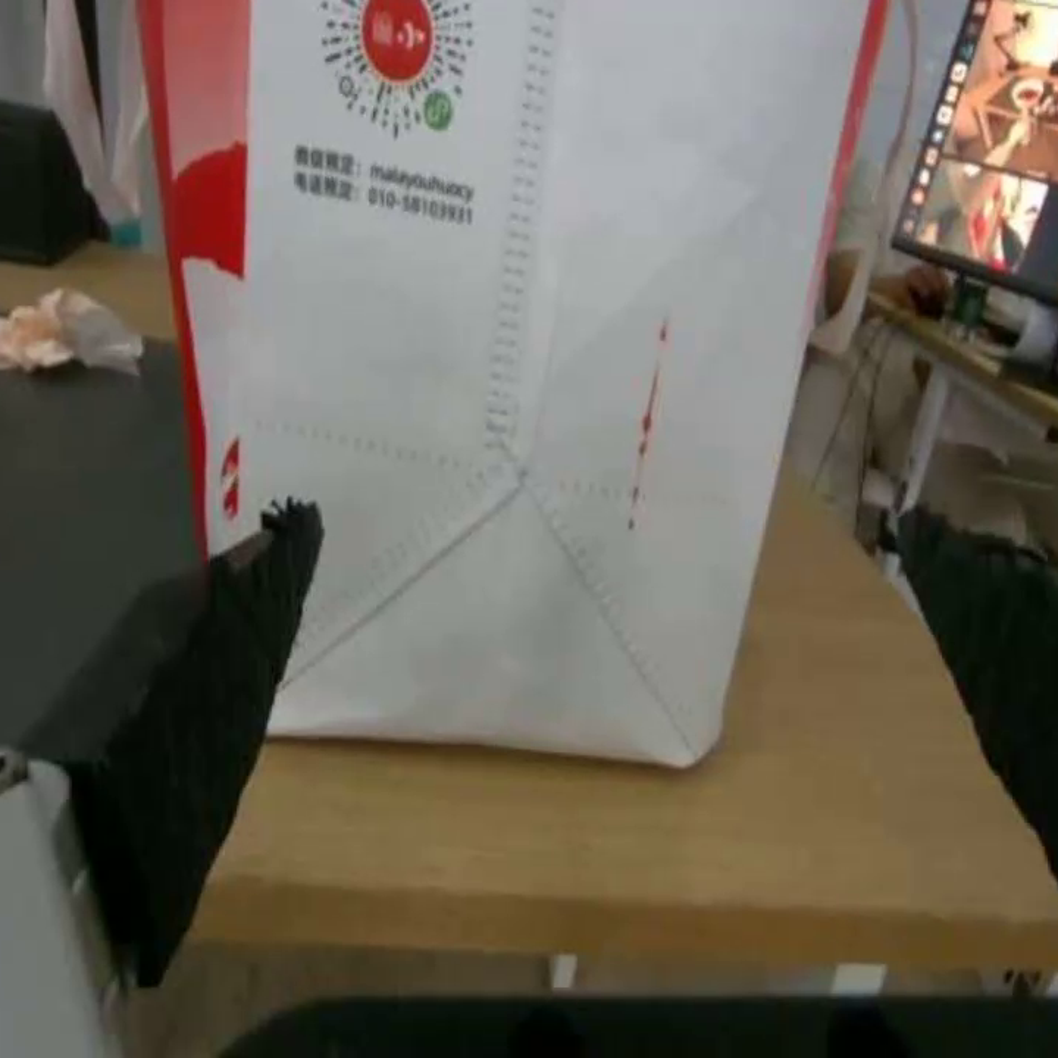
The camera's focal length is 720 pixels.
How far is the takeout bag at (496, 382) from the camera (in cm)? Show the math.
Physical span: about 21.7 cm
Edge pixels: (191, 382), (795, 382)
Apparent span = 795 - 191 = 604 px
Depth = focal length * physical span / apparent span = 720 * 21.7 / 604 = 25.9 cm
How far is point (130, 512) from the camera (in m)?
0.394
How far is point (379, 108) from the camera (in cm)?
22.7
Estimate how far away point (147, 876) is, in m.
0.076
